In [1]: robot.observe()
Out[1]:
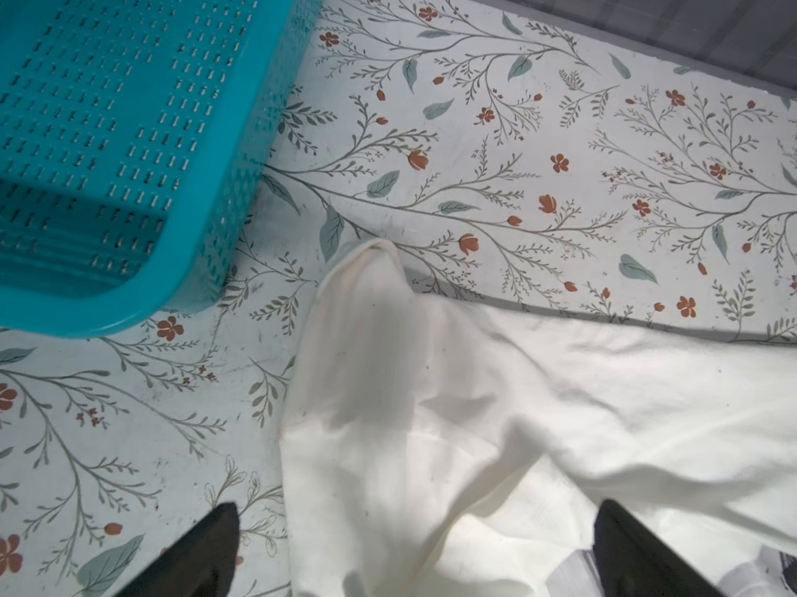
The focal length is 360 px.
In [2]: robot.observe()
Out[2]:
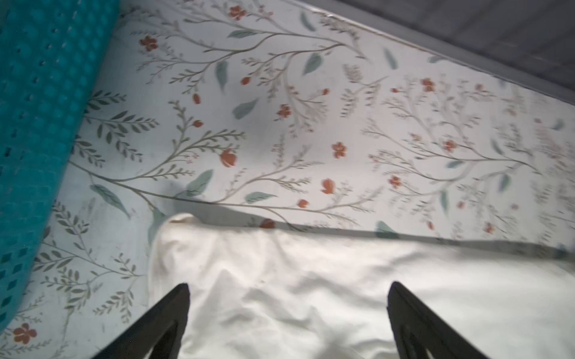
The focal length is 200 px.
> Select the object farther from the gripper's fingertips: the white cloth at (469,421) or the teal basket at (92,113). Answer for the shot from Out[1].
teal basket
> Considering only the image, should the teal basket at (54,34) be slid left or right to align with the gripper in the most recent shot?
right
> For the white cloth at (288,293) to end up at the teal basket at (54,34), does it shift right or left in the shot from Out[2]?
left
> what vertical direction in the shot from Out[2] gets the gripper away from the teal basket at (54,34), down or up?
down
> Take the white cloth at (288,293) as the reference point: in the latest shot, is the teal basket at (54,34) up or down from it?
up
